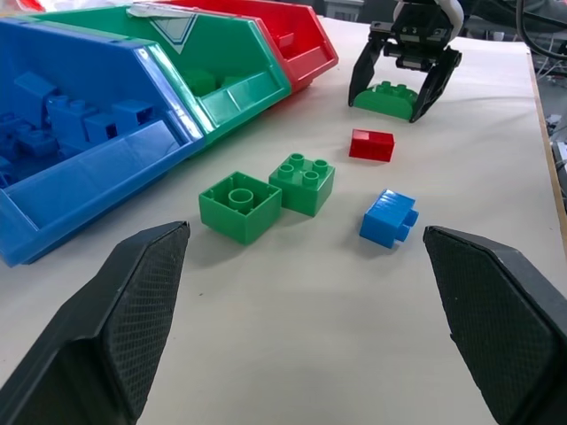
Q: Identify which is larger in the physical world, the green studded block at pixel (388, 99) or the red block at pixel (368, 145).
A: the green studded block
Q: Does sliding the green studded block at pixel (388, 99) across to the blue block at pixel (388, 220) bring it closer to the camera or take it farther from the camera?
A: closer
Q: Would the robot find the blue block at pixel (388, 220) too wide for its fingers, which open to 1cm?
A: yes
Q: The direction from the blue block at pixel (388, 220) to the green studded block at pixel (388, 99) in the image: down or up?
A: up
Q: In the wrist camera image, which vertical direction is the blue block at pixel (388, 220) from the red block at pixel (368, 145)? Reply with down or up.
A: down
